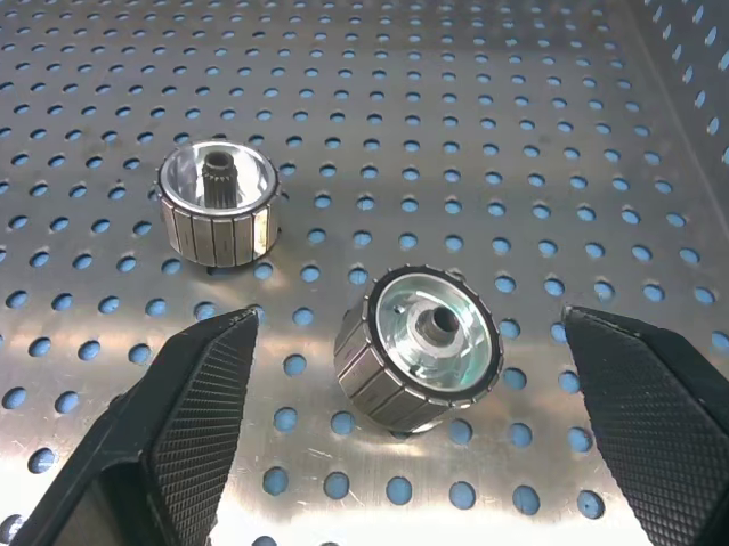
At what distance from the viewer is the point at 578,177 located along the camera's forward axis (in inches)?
7.68

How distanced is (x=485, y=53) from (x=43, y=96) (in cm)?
22.3

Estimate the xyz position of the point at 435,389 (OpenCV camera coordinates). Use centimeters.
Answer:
(1.7, 2.7, 10.6)

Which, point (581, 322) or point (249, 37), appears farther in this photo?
point (249, 37)

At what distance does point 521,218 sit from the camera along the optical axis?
0.180m

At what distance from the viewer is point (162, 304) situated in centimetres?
15.3

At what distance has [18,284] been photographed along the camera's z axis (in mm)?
155

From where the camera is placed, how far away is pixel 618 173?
0.642 ft

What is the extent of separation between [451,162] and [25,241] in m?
0.170

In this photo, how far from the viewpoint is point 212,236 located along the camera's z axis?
5.66 inches

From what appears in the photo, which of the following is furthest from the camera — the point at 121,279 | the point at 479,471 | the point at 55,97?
the point at 55,97

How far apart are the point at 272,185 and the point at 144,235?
5.6cm

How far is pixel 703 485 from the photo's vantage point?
63 mm

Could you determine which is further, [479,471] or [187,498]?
[479,471]

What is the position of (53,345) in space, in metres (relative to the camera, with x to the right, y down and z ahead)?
(-0.100, 0.023, 0.143)

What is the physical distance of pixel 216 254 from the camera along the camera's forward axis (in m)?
0.151

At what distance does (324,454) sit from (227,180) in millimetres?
89

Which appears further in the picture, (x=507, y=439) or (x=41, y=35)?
(x=41, y=35)

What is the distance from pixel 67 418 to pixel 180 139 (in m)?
0.124

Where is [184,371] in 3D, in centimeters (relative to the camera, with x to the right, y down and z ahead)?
(-2.8, 1.5, 6.9)

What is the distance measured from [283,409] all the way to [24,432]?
74 millimetres

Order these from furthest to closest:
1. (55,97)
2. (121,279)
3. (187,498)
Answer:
(55,97) > (121,279) > (187,498)

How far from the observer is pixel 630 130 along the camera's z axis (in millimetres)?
212
